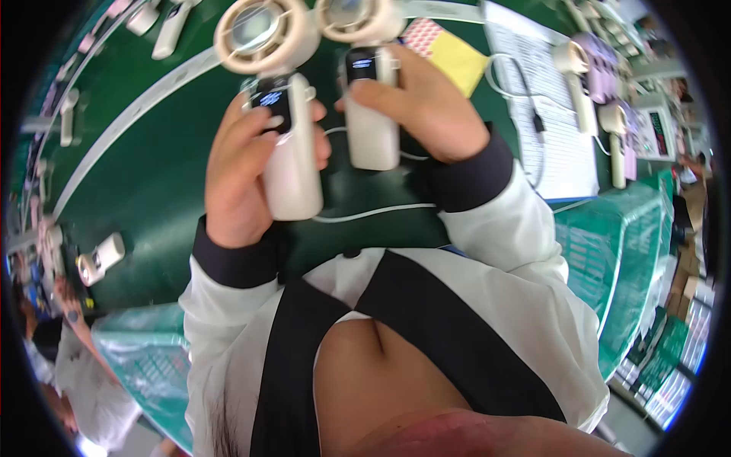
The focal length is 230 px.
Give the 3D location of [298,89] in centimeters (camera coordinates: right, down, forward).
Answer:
(-4.0, -8.7, 12.0)

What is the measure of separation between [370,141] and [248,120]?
100 mm

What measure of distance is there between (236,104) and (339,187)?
7.38 inches

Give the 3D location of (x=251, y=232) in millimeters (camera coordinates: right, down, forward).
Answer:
(-85, 0, 162)

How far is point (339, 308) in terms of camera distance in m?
0.176

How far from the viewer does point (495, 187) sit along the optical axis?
172 mm

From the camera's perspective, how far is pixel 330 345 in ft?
0.569

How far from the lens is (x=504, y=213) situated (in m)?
0.183

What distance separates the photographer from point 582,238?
33.5 cm

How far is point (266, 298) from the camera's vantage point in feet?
0.733

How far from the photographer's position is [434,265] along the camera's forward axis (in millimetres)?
205

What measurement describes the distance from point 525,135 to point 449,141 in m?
0.195

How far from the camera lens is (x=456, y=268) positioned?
0.201 m

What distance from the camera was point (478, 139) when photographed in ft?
0.487

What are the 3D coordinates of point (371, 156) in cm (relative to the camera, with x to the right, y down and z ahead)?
(0.6, -6.3, 19.0)

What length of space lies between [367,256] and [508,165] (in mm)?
162
